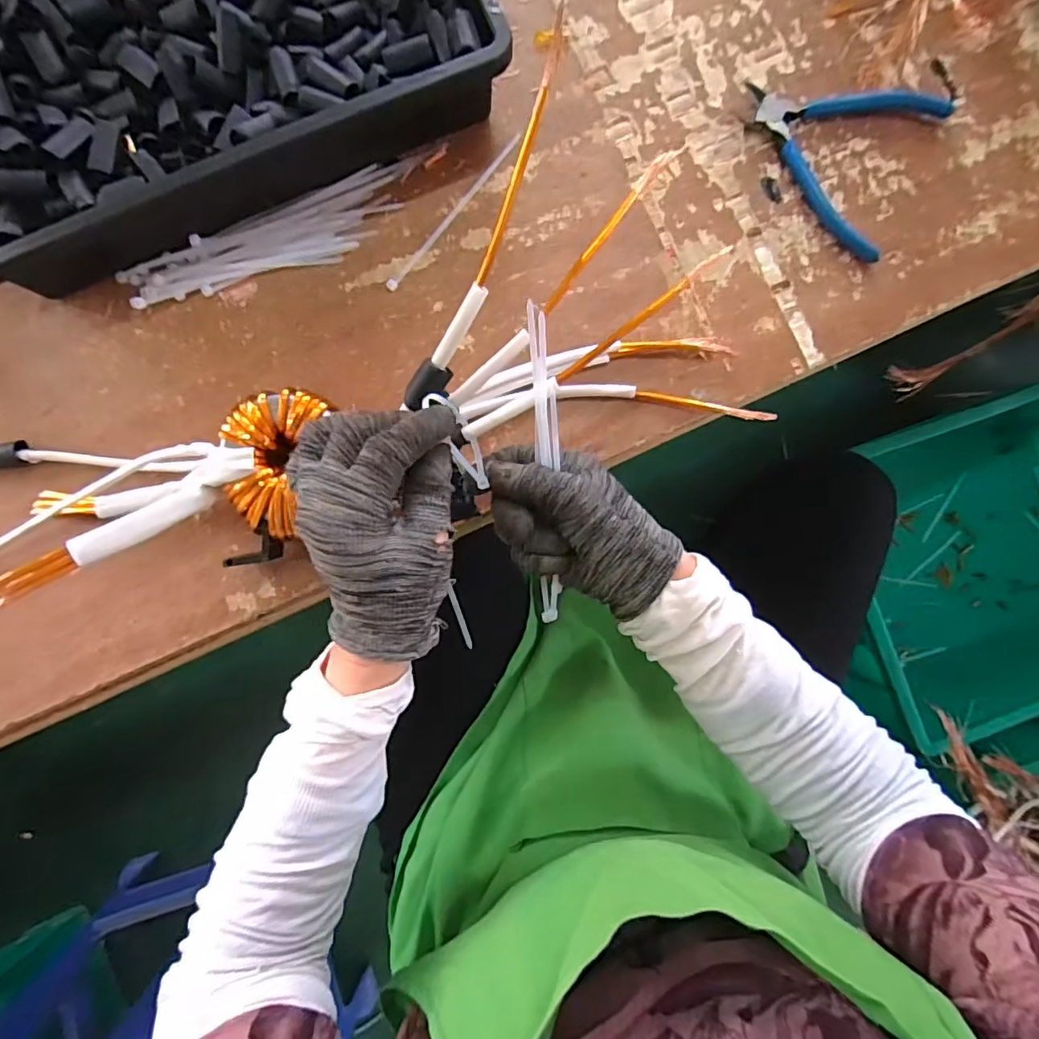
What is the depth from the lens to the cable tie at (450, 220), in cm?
39.7
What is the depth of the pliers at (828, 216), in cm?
39.2
